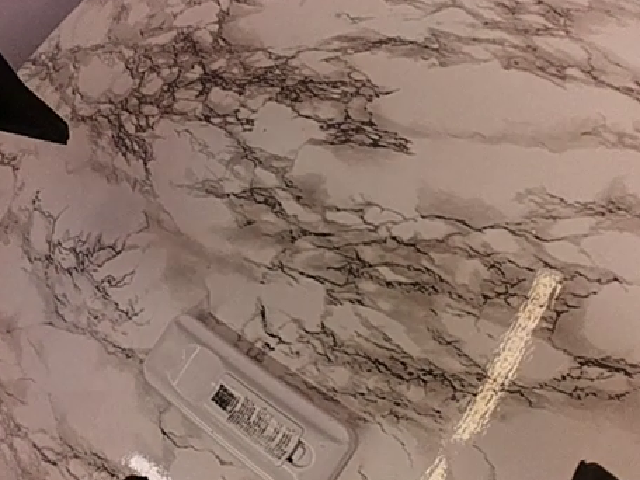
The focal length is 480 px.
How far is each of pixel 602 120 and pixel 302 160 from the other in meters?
0.205

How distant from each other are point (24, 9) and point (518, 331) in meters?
0.723

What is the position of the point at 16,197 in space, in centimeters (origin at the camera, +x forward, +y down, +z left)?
(41.4, -4.5, 30.0)

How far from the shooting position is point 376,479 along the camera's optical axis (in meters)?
0.225

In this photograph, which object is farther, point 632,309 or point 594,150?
point 594,150

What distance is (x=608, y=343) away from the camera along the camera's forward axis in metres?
0.219

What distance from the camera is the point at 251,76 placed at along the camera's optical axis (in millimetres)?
380

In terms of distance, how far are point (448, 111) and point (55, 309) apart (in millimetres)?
323

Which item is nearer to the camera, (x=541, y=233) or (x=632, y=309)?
(x=632, y=309)

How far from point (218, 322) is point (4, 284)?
23.1 cm

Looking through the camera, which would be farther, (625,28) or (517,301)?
(625,28)

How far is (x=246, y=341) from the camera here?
279 mm

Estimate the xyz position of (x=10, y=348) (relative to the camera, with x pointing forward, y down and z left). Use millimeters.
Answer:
(334, 85, 254)

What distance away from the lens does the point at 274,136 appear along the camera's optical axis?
34.2 centimetres

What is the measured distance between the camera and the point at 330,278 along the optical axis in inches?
11.06

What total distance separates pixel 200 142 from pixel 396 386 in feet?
0.767

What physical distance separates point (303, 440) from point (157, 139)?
0.883 feet

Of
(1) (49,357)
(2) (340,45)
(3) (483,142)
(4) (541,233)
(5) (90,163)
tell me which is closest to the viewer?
(4) (541,233)

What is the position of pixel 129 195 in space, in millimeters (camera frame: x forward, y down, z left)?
(360, -35, 149)

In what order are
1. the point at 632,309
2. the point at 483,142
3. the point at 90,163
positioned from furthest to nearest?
the point at 90,163
the point at 483,142
the point at 632,309

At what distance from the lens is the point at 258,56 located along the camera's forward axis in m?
0.389

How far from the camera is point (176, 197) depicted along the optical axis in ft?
1.130

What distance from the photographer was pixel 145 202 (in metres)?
0.351
